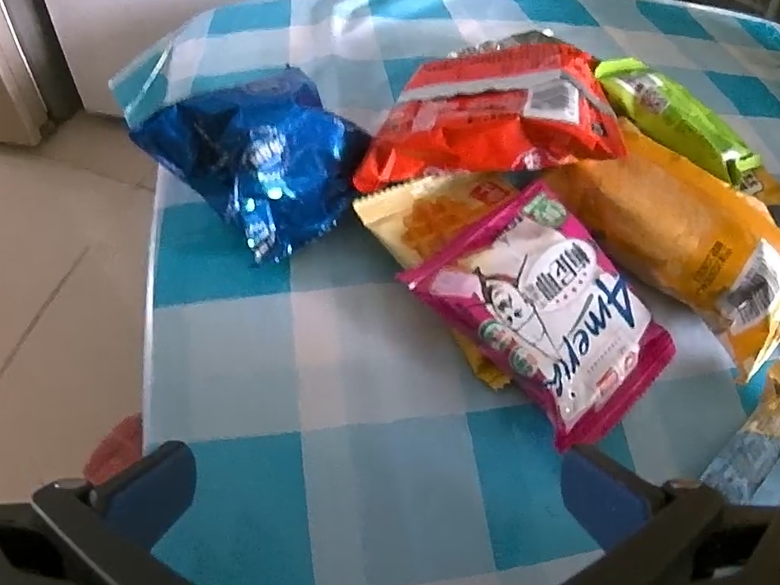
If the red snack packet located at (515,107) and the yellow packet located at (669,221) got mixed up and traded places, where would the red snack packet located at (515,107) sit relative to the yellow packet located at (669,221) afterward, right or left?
right

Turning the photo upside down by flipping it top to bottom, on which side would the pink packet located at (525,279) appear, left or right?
right

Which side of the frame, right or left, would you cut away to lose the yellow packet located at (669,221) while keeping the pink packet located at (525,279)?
right

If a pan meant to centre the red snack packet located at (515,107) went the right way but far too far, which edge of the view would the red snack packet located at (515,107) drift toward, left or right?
left

